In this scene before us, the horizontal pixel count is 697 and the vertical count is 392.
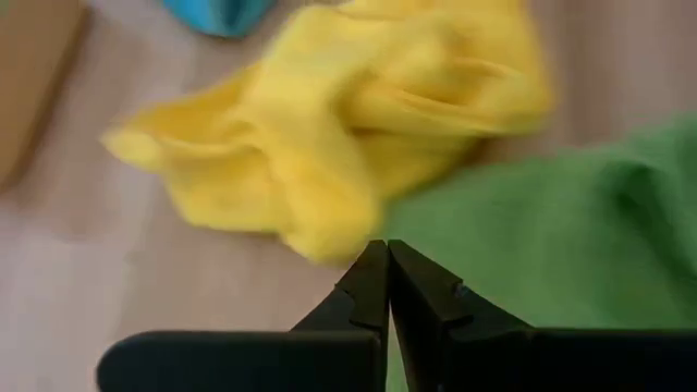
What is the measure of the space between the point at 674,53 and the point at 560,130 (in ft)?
0.221

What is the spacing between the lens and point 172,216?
0.722 feet

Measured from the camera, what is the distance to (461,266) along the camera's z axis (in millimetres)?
157

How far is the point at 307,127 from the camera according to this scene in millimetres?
149

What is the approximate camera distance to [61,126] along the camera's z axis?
10.51 inches

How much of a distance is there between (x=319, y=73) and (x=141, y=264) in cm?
16.3

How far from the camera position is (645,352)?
0.112ft

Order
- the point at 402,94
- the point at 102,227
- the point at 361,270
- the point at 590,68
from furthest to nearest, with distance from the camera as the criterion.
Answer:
the point at 102,227 > the point at 590,68 > the point at 402,94 > the point at 361,270

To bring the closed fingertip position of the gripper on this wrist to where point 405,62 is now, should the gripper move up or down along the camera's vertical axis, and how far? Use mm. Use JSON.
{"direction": "up", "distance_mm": 74}

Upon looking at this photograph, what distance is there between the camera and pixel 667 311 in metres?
0.138

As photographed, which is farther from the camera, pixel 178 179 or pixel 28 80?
pixel 28 80

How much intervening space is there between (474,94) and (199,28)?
204 mm

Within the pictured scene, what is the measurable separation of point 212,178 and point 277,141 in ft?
0.150

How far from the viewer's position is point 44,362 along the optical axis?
213mm

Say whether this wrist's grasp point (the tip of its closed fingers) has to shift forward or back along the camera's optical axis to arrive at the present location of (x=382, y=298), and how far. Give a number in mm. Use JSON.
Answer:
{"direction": "back", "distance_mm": 40}

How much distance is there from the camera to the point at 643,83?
175 mm

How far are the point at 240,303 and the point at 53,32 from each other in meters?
0.264

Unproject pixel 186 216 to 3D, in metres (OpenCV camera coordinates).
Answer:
(-0.094, 0.009, 0.201)

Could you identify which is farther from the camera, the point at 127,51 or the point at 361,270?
the point at 127,51

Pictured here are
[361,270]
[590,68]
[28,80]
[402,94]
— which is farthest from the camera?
[28,80]

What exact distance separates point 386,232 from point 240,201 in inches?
3.09

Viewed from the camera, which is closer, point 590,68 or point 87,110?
point 590,68

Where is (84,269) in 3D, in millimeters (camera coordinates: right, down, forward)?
(-172, 45, 225)

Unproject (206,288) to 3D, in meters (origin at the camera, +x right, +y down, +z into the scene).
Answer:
(-0.083, 0.050, 0.201)

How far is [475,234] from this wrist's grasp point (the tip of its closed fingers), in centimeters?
6.6

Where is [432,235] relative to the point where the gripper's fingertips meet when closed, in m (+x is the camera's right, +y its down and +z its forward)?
(0.027, -0.003, 0.053)

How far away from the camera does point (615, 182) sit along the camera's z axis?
0.474 feet
